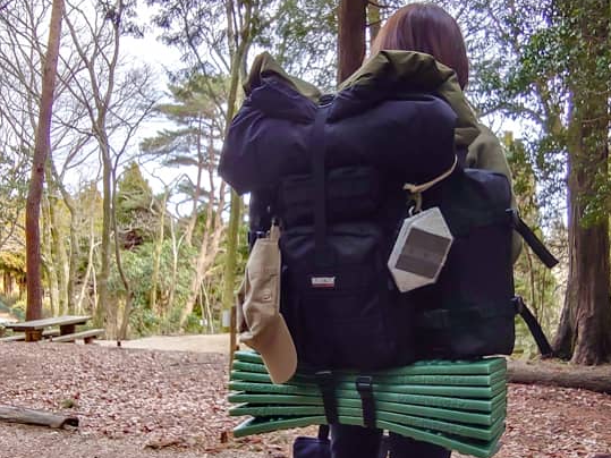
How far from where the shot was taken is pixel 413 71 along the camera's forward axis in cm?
112

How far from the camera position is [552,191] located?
6.90m

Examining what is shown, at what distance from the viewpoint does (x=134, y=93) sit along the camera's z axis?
1660cm

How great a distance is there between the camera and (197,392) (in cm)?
636

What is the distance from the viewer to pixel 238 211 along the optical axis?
820cm

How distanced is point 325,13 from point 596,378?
233 inches

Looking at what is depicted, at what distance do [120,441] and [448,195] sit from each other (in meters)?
3.20

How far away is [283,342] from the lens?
1.18 metres

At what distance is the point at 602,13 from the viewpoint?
4.55m

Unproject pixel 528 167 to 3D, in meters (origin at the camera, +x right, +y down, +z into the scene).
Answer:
(2.42, -0.67, 6.80)

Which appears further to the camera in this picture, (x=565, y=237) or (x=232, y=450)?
(x=565, y=237)

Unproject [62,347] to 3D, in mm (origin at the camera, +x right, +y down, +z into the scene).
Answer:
(-3136, 1541, 8418)

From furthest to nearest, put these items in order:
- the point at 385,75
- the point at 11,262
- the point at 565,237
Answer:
the point at 11,262
the point at 565,237
the point at 385,75

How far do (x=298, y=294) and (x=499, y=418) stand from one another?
0.43 m

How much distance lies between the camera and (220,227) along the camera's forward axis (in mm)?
21353

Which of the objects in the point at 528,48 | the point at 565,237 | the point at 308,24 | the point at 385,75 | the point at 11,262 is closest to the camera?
the point at 385,75

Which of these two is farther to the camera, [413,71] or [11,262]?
[11,262]

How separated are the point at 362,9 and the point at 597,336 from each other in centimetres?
512

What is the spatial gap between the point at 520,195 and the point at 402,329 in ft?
22.8

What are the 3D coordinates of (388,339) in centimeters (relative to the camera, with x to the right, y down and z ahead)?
(15, 19, 111)

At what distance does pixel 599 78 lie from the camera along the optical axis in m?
4.64

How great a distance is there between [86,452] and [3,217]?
1142cm

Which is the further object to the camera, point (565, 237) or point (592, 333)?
point (565, 237)
